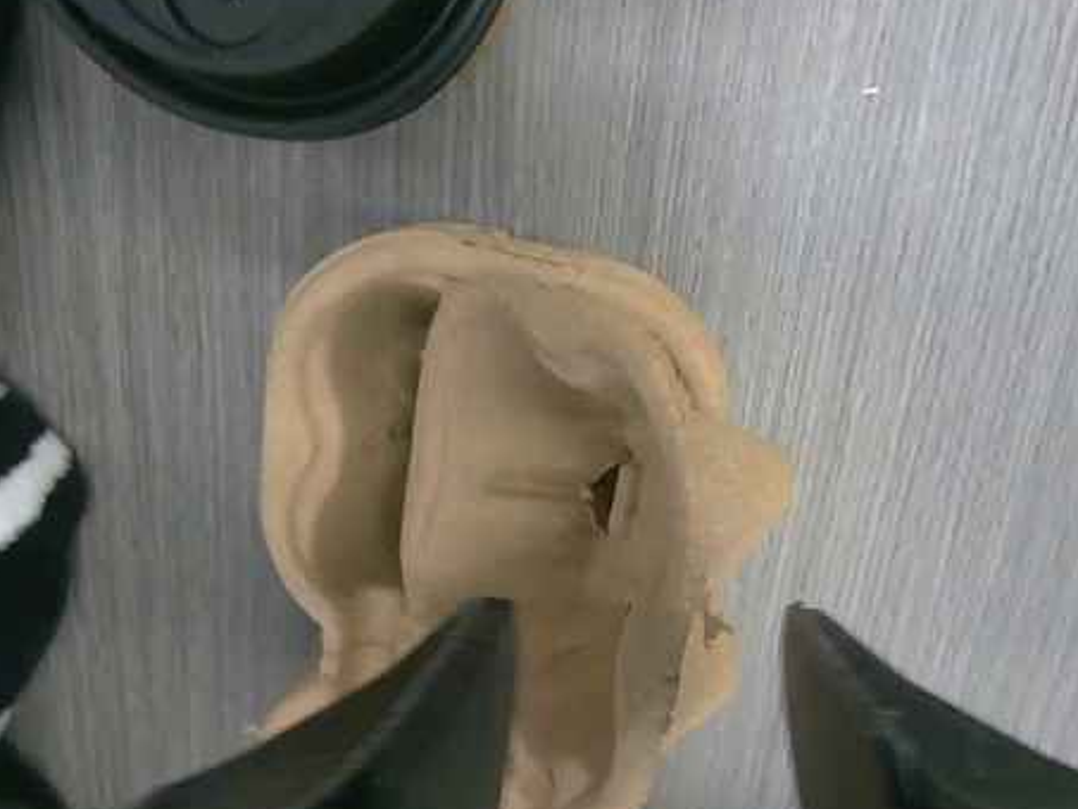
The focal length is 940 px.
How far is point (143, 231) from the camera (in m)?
0.258
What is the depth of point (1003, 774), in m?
0.079
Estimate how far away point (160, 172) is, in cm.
25.3
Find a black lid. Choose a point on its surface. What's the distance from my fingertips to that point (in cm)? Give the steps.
Where the fingertips would meet: pixel (647, 622), depth: about 14.9 cm
Black lid: pixel (293, 32), depth: about 14.8 cm
Forward = object depth - fingertip depth = 14.8 - 14.9 = -0.1 cm
Right of the fingertips: about -5.7 cm
Down from the fingertips: about -9.4 cm
Distance = sqrt(forward^2 + right^2 + down^2) = sqrt((-0.1)^2 + (-5.7)^2 + (-9.4)^2) = 11.0 cm
